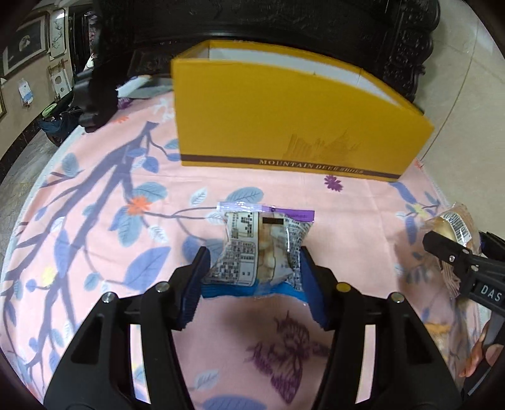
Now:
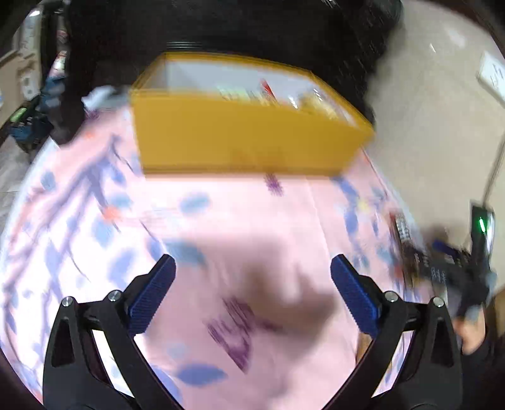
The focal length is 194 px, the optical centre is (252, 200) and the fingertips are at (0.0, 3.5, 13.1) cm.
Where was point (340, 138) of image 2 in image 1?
[405, 130]
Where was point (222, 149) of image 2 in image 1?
[274, 136]
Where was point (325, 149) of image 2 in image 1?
[390, 146]
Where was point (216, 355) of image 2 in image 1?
[255, 385]
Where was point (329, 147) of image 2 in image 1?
[394, 143]
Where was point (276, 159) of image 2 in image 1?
[333, 154]
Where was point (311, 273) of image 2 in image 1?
[374, 284]
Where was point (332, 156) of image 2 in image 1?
[395, 155]
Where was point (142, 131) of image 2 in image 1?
[183, 108]
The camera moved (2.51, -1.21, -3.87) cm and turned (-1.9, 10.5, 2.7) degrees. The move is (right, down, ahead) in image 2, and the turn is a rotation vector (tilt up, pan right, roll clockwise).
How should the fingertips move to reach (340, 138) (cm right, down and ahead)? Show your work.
Match in image 1: (405, 130)
Lens distortion: too large to triangulate
Depth by eye: about 24.2 cm
Right of the camera: about 12.4 cm
Down from the camera: about -8.7 cm
From the fingertips = (right, down, depth) - fingertips = (12.4, -8.7, 24.2) - (0.0, 3.5, 13.1) = (12.4, -12.2, 11.1) cm
If I closed now, would that point be between the fingertips? no
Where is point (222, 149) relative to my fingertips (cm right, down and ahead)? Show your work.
Match in image 1: (274, 136)
Lens distortion: too large to triangulate
Depth by eye: about 22.4 cm
Right of the camera = (x - centre x) * depth / focal length = (222 - 252) * 22.4 / 194 = -3.5 cm
Down from the camera = (y - centre y) * depth / focal length = (149 - 200) * 22.4 / 194 = -5.9 cm
From the fingertips = (right, down, depth) - fingertips = (-3.5, -5.9, 22.4) - (0.0, 3.5, 13.1) = (-3.5, -9.4, 9.3) cm
If I closed now, would that point be between the fingertips? no
